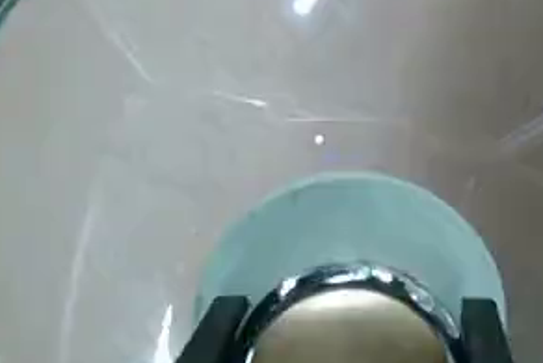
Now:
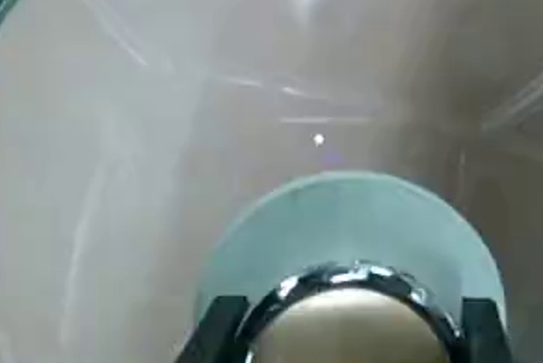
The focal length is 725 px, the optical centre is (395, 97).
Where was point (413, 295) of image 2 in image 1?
moved
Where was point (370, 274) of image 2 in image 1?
moved
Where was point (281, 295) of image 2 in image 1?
moved
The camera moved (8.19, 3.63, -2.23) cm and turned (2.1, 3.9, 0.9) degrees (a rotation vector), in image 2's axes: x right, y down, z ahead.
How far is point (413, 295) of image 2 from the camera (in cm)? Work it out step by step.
Match in image 1: it moved, so can't triangulate
Depth by eye ≈ 12.7 cm
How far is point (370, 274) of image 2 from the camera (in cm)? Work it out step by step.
Match in image 1: it moved, so can't triangulate
Depth by eye ≈ 12.9 cm
